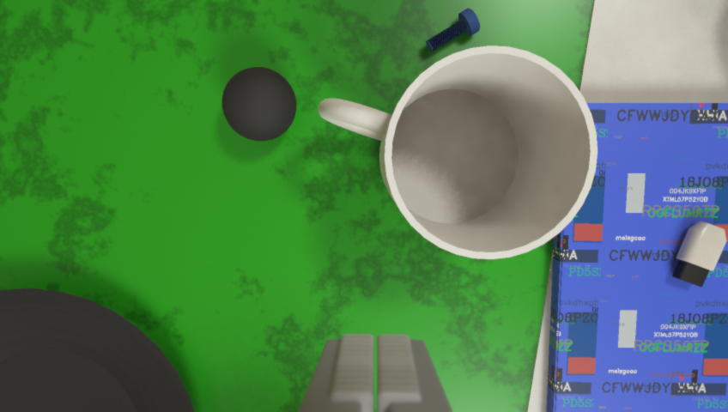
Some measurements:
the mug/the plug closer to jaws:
The mug.
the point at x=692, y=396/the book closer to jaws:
The book.
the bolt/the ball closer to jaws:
The ball.
